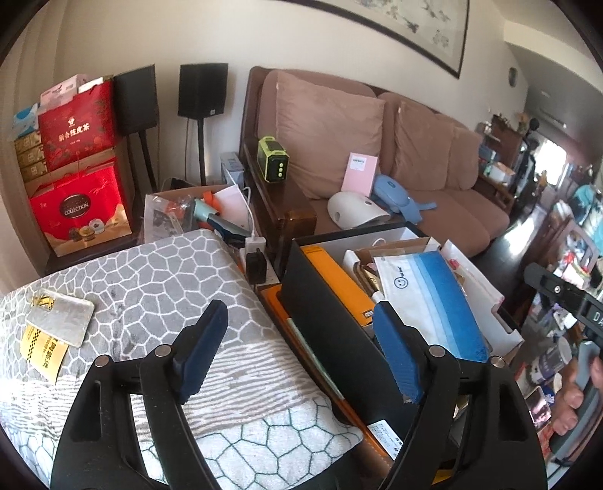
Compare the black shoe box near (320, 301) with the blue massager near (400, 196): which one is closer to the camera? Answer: The black shoe box.
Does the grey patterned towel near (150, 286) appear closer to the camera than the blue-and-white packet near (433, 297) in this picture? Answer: No.
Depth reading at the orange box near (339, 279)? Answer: 27.4 centimeters.
